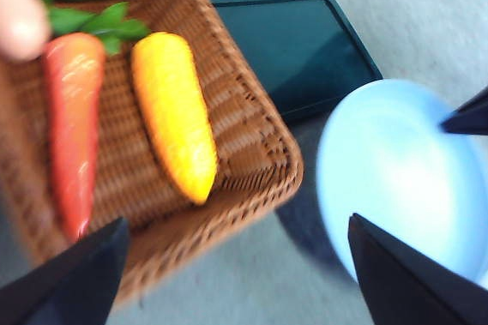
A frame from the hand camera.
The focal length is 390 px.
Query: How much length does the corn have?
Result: approximately 13.8 cm
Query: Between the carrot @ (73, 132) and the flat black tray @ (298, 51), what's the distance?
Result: approximately 29.2 cm
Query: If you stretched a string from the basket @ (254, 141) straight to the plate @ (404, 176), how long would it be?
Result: approximately 16.5 cm
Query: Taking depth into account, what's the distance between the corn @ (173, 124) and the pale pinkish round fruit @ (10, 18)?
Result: approximately 13.1 cm
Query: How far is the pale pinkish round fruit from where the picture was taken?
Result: approximately 26.8 cm
